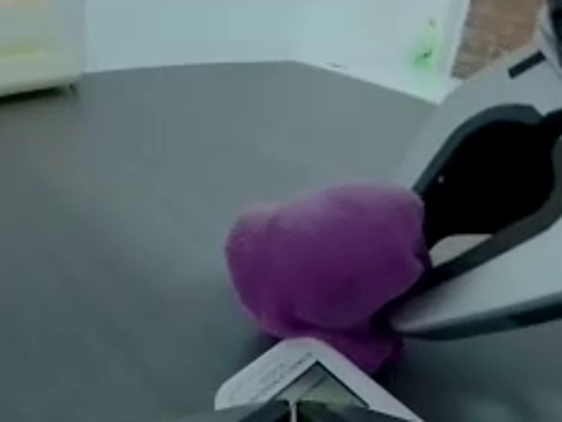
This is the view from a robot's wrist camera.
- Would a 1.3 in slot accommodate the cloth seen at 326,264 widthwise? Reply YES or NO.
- NO.
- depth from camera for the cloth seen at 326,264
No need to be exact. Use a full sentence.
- Seen from the camera, the cloth seen at 326,264 lies at a depth of 0.11 m.
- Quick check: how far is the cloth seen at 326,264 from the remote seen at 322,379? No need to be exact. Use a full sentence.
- Taking depth into account, the cloth seen at 326,264 and the remote seen at 322,379 are 0.05 m apart.
